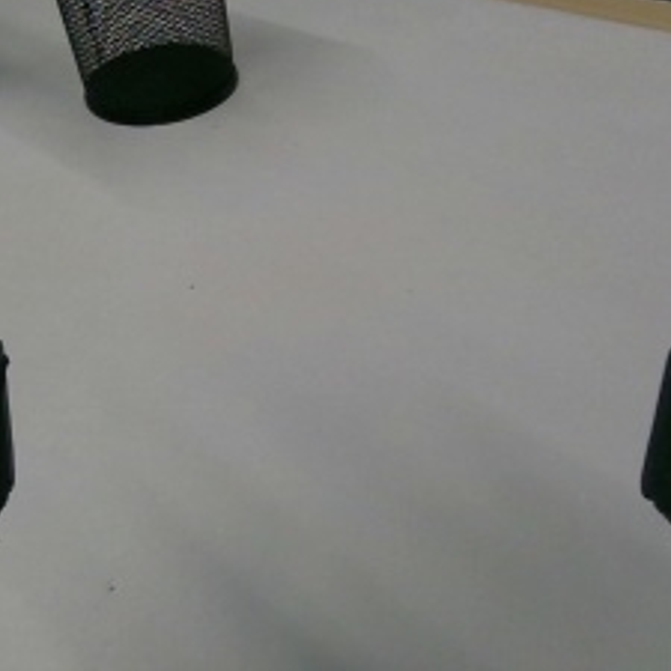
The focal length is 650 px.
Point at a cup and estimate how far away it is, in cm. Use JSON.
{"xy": [141, 1], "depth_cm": 28.7}
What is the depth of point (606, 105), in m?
0.291
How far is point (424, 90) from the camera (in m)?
0.317
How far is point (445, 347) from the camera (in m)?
0.205
